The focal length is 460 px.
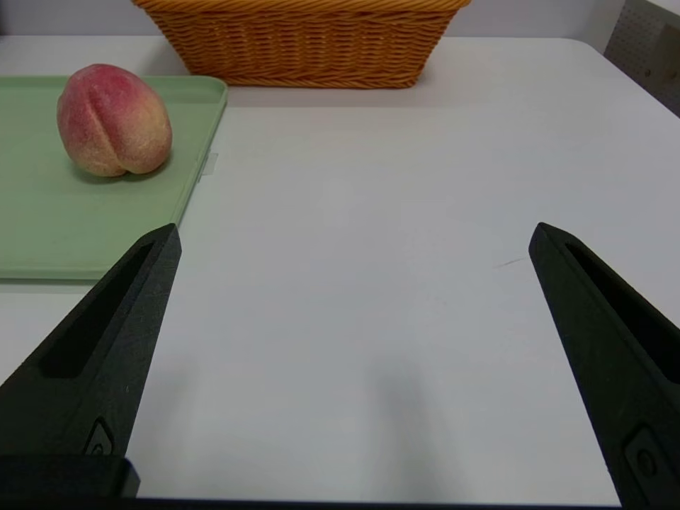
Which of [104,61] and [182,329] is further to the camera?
[104,61]

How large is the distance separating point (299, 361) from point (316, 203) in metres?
0.127

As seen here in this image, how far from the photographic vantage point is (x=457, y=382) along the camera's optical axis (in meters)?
0.214

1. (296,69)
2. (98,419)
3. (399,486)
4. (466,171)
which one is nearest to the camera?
(98,419)

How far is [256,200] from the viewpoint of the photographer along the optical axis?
31.4 centimetres

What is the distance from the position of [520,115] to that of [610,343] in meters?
0.378

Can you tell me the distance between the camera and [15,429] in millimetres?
60

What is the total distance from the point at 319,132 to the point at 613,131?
0.250m

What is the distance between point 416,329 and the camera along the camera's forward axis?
23.6 cm

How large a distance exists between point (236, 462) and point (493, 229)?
20.7cm

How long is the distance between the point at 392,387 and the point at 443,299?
63mm

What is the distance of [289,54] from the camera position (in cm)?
42.2

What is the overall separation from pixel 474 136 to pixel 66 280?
32.1cm

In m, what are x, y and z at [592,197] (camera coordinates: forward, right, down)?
(0.329, 0.175, -0.040)

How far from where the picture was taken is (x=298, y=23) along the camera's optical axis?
393 mm

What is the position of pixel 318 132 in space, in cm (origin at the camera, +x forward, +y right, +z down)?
(38.7, -1.9, -10.3)

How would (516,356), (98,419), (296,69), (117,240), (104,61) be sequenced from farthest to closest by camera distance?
(104,61) → (296,69) → (117,240) → (516,356) → (98,419)

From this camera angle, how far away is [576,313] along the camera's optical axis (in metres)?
0.099

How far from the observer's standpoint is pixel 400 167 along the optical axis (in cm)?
35.1

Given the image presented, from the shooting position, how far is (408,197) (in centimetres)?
32.1

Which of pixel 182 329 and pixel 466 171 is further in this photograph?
pixel 466 171

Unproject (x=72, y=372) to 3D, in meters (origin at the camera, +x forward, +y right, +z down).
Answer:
(0.076, -0.046, 0.020)

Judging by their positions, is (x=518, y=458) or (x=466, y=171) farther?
(x=466, y=171)
